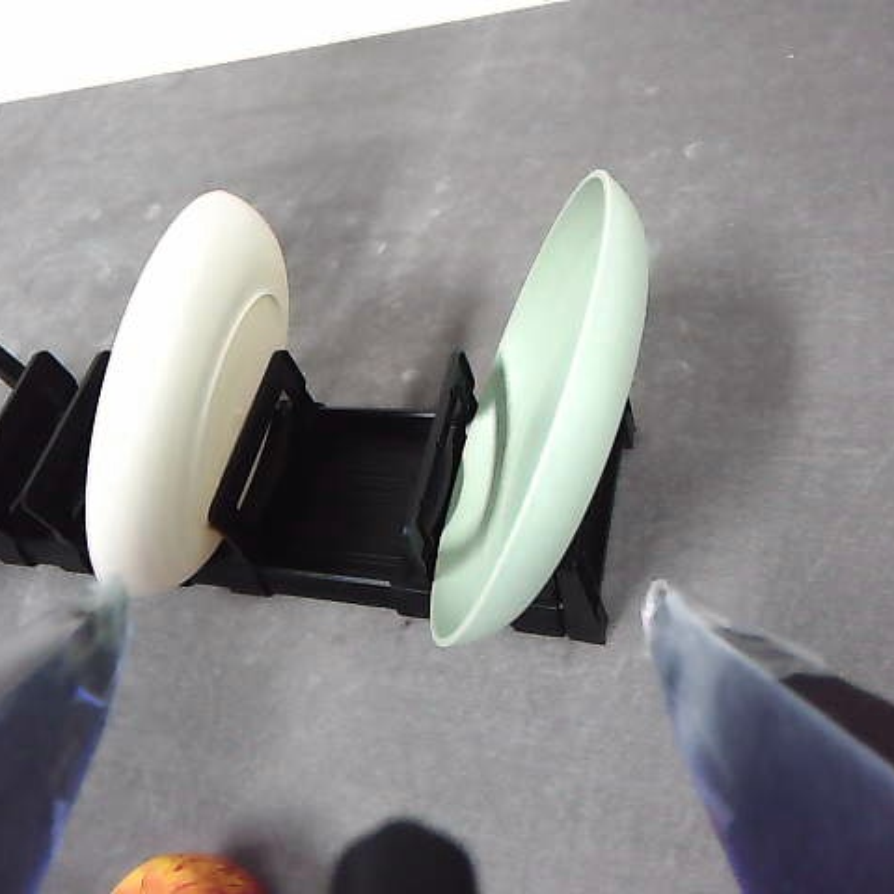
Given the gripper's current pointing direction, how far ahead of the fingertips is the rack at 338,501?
31.0 cm
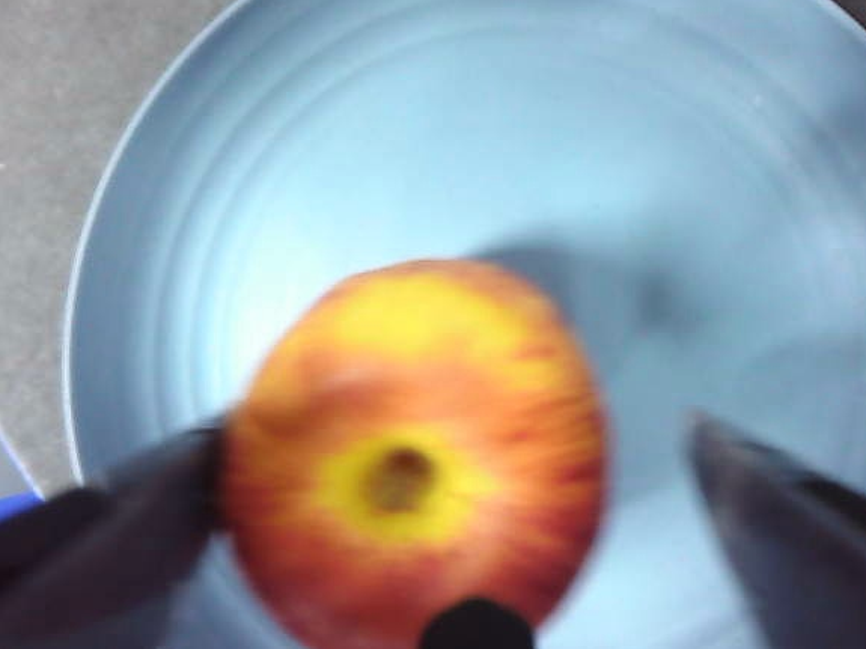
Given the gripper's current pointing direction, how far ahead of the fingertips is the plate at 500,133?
5.0 cm
